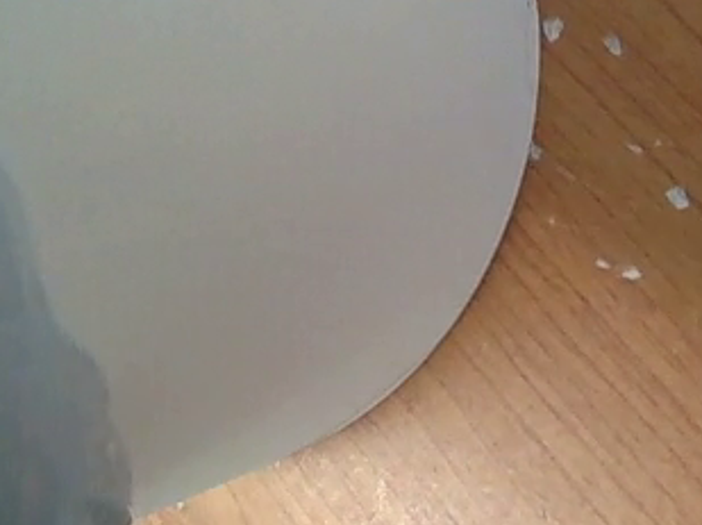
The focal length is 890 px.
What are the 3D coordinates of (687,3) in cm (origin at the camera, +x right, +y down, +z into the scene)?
(6.7, -5.2, 17.2)

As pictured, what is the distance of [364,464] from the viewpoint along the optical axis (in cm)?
20.6

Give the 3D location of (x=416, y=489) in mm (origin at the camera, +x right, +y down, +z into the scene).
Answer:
(15, 50, 199)

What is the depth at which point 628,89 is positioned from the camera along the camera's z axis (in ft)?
0.58

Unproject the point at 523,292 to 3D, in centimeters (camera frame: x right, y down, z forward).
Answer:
(3.7, 0.6, 18.8)

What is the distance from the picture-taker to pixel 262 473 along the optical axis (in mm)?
219

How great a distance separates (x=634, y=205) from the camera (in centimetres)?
17.7

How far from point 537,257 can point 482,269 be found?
1.2cm

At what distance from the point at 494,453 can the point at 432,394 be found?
0.061 ft

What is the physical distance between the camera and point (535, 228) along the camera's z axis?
0.19 metres

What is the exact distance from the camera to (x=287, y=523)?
0.22 metres

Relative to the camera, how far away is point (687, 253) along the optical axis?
0.17 meters

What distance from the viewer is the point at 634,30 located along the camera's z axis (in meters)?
0.18

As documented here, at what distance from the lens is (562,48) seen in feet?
0.61
